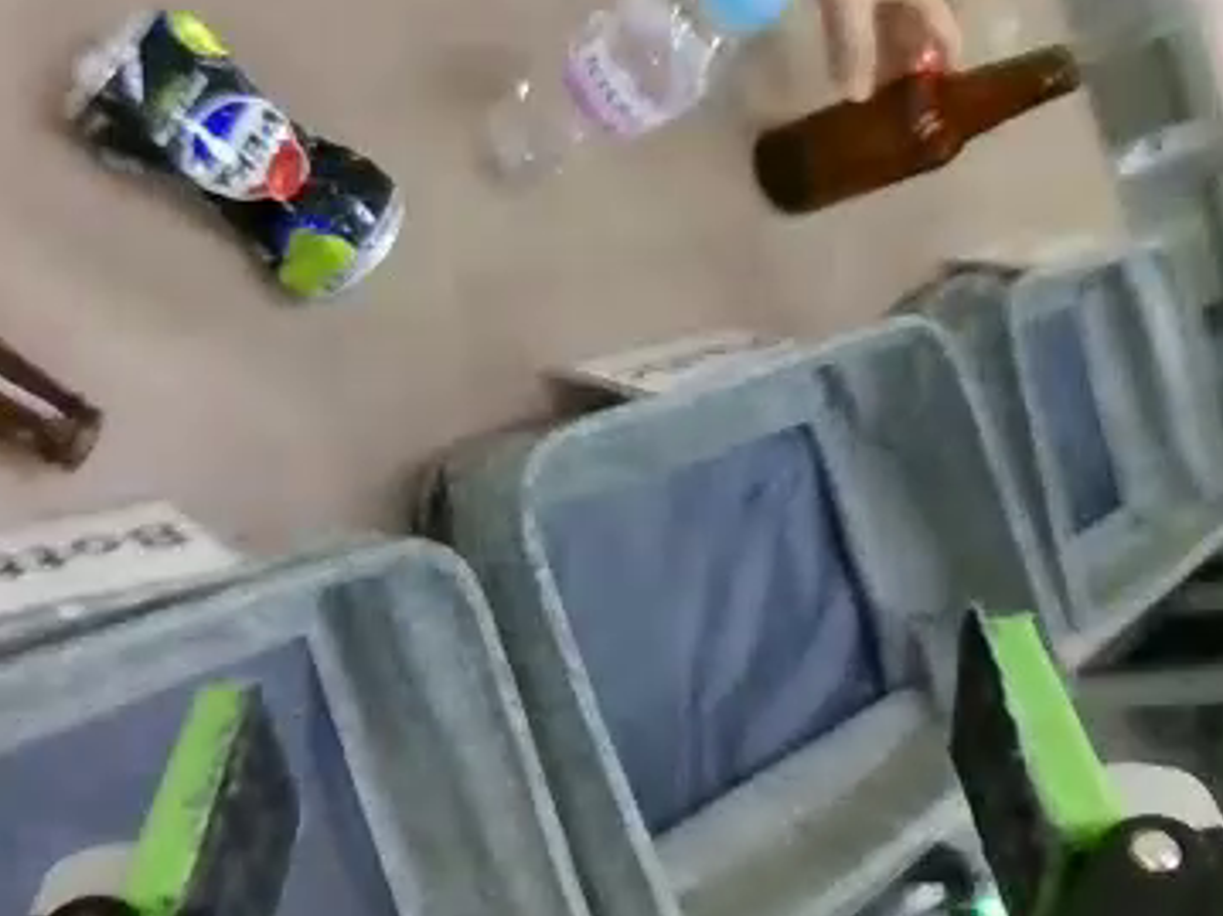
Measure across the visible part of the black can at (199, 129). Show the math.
Actual span: about 13.3 cm
Opposite edges: (101, 48), (371, 272)
Span in the image = sqrt((371 - 101)^2 + (272 - 48)^2) = 351 px
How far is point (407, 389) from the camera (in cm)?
52.3
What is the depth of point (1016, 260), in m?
0.771
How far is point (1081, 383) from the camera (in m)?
0.853
